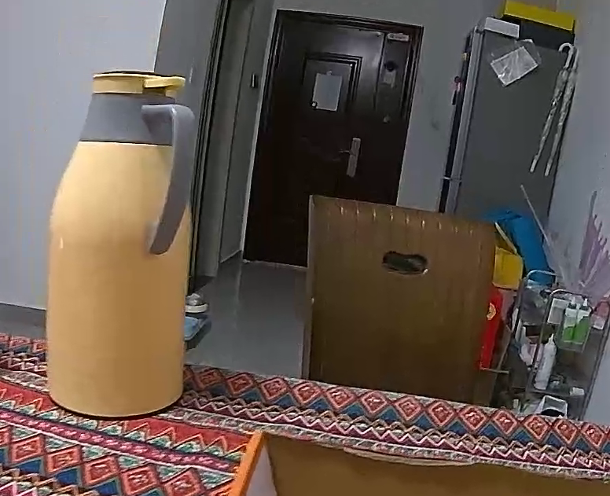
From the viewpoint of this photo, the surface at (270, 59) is 15.7ft away.
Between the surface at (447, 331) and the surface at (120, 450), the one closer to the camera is the surface at (120, 450).
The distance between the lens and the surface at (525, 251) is 8.5ft.
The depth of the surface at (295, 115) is 15.9ft.
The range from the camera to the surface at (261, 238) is 16.4ft.
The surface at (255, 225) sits 16.3ft from the camera.
